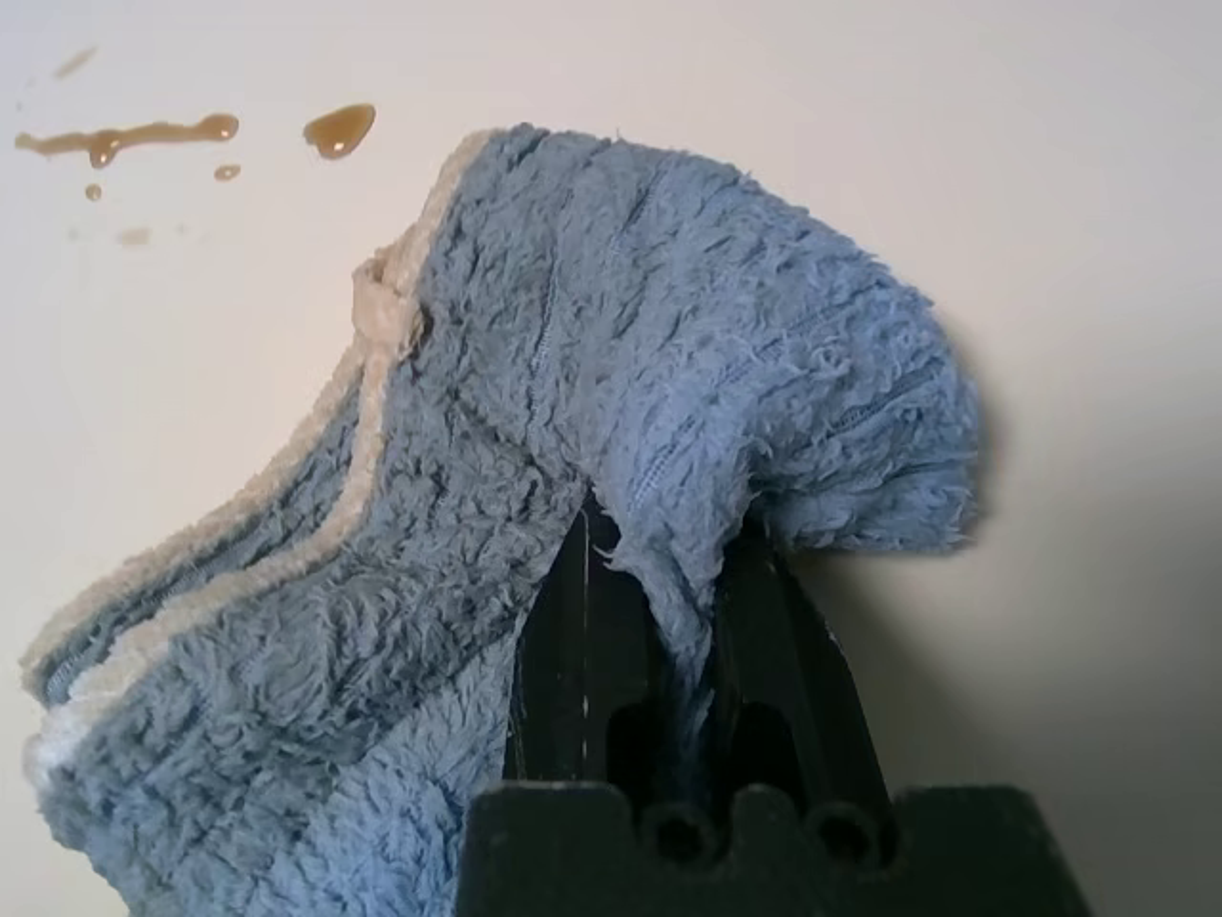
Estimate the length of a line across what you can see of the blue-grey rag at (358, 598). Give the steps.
Physical size ≈ 14.2 cm
Edge pixels: (48, 824), (852, 242)
Size in the image = sqrt((852 - 48)^2 + (824 - 242)^2) = 993 px
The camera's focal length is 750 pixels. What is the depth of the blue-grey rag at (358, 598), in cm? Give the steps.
Depth = focal length * physical size / size in the image = 750 * 14.2 / 993 = 10.7 cm
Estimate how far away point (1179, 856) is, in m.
0.092
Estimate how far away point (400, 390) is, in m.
0.125
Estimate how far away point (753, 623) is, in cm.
8.6
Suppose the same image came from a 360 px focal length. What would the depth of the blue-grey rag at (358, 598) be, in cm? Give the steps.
Depth = focal length * physical size / size in the image = 360 * 14.2 / 993 = 5.1 cm
